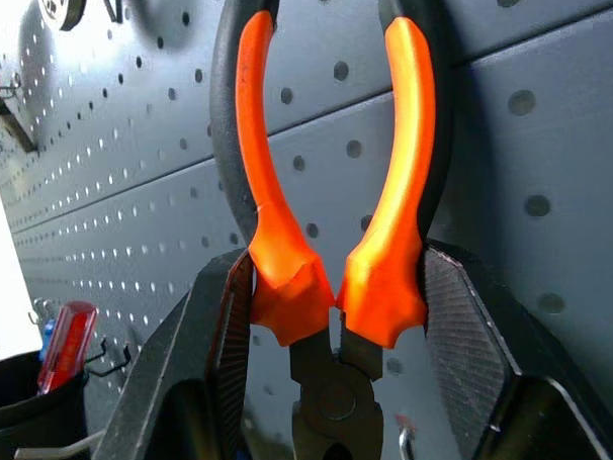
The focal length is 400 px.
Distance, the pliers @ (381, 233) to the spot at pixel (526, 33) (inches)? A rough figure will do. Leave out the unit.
2

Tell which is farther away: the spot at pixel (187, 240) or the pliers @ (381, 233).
spot at pixel (187, 240)

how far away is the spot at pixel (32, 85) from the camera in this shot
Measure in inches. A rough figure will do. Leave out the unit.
13

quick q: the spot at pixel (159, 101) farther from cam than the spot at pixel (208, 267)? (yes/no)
Yes

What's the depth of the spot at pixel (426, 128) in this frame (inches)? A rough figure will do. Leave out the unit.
3

